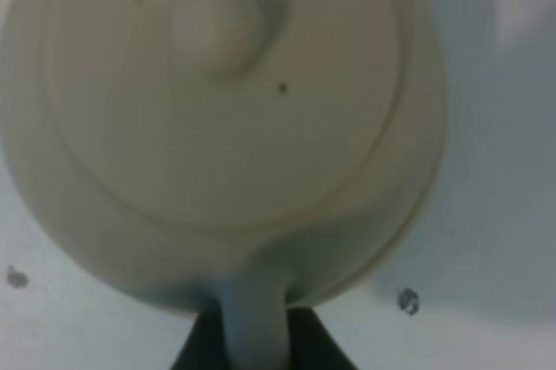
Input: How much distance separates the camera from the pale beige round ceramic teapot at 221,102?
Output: approx. 14.8 cm
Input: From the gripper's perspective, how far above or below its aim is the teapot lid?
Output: up: 3.6 cm
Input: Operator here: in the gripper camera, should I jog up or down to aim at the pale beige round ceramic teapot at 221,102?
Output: up
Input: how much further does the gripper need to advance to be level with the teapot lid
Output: approx. 4.5 cm
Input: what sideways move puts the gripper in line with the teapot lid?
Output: left: 0.8 cm
